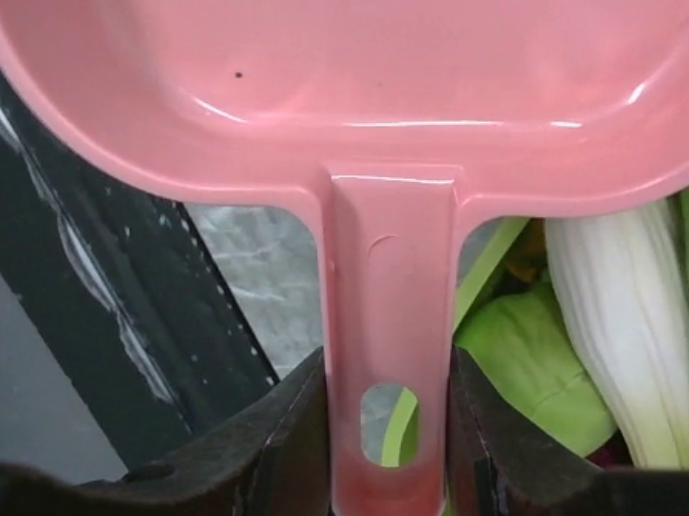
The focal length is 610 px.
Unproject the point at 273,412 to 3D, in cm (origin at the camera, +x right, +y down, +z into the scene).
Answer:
(-1.1, 2.5, 10.0)

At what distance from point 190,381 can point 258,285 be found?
2.95 inches

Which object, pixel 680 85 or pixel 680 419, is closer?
pixel 680 85

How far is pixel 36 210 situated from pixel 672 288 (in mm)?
336

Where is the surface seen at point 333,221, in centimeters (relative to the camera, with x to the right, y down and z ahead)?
(-0.2, -0.7, 11.4)

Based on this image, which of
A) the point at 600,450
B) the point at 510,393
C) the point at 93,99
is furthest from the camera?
the point at 600,450

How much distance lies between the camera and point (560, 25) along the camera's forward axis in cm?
11.2

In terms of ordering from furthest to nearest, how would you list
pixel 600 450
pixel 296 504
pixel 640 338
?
pixel 600 450
pixel 640 338
pixel 296 504

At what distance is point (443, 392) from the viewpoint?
0.409 feet

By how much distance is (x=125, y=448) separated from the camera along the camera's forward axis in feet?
1.283

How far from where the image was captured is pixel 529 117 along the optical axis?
12.0cm

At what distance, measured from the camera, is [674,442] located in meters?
0.234

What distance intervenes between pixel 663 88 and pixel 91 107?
4.20 inches

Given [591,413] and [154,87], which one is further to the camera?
[591,413]

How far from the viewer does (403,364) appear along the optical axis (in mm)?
124

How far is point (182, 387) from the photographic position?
0.378 meters

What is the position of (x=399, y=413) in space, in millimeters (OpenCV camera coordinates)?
(25, 71, 274)

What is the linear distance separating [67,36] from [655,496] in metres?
0.121

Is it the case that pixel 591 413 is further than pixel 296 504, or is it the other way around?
pixel 591 413

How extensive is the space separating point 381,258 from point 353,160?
19 mm

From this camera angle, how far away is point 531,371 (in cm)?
24.6

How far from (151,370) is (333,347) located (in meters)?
0.283

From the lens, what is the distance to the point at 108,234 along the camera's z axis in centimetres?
36.5
